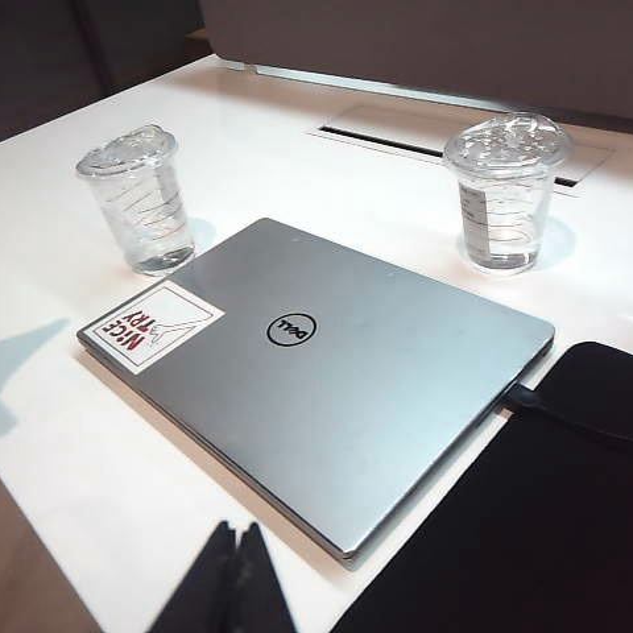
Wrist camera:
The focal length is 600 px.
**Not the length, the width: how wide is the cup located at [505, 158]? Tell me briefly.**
That'd be about 0.079 metres.

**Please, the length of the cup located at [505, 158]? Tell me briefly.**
I make the cup located at [505, 158] about 0.126 metres.

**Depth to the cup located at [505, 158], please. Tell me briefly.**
Roughly 0.456 metres.

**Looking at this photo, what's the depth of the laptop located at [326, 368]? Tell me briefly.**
Maybe 0.436 metres.

